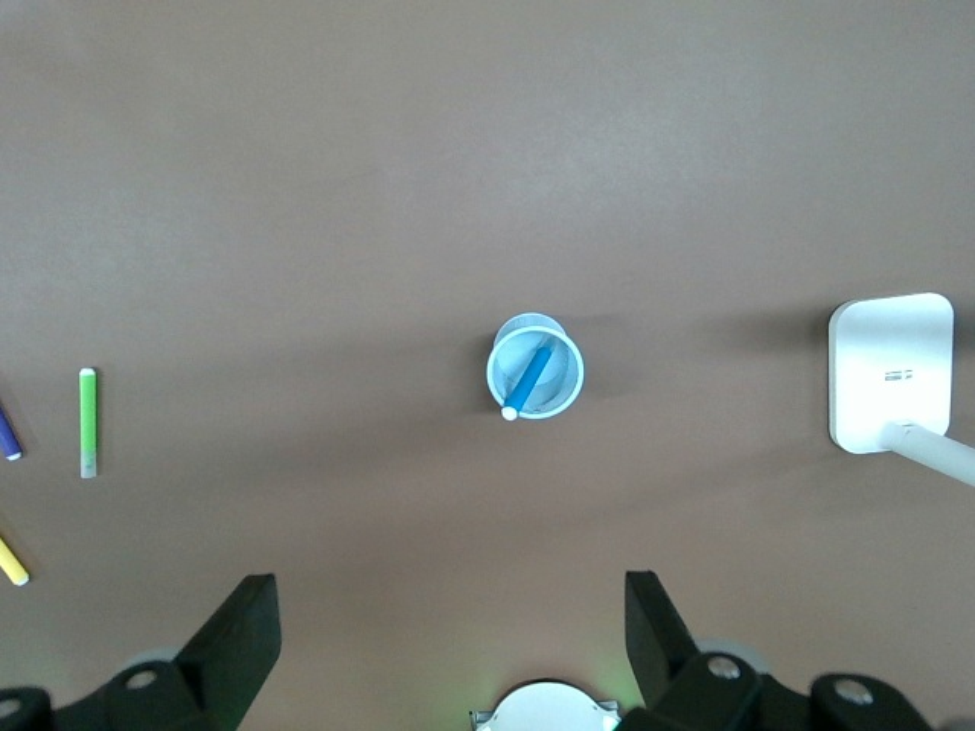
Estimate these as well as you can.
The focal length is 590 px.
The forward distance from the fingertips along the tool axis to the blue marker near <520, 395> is 40 cm.
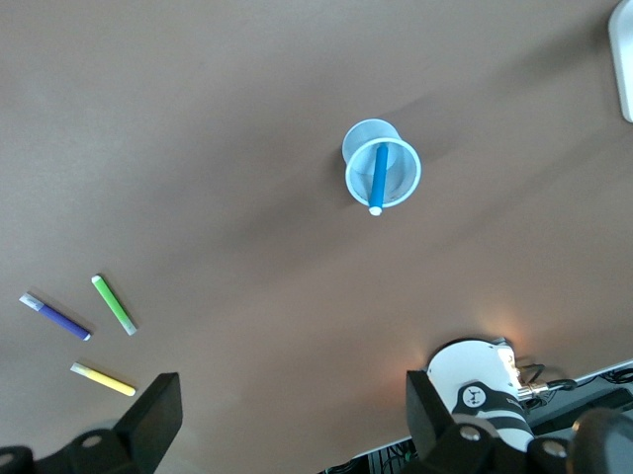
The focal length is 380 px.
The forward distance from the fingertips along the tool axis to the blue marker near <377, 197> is 32 cm.
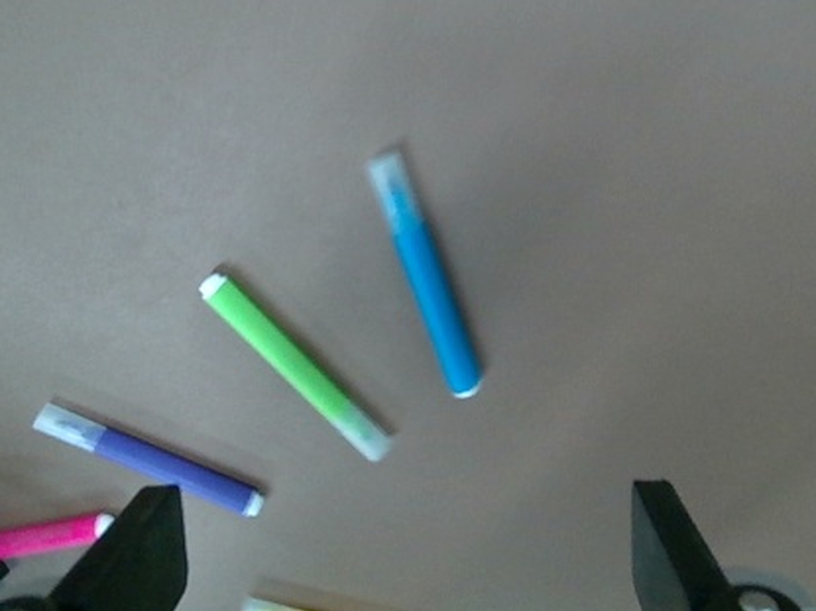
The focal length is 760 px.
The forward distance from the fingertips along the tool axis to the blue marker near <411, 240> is 20 cm.
